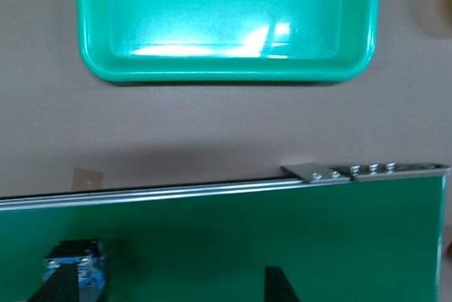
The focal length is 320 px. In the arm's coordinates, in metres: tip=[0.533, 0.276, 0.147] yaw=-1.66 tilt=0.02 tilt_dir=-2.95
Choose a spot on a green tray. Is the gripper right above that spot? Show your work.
Green tray: pixel (164, 19)
Spot straight below the gripper: (179, 222)
Gap right in the picture ≈ -0.013 m
Gap up in the picture ≈ 0.169 m
Picture right, in the arm's axes = (cos(yaw), sin(yaw)) = (cos(-1.66), sin(-1.66)) = (-0.089, -0.996)
Picture up, in the arm's axes = (-sin(yaw), cos(yaw)) = (0.996, -0.089)
Move = gap right × picture right + gap up × picture up = -0.013 × (-0.089, -0.996) + 0.169 × (0.996, -0.089) = (0.169, -0.002) m
New position = tip + move = (0.533, 0.276) + (0.169, -0.002) = (0.702, 0.274) m
Length of the move = √(0.169² + (-0.002)²) = 0.169 m
Lined up (within 0.02 m)? 0.169 ≥ 0.02, so no
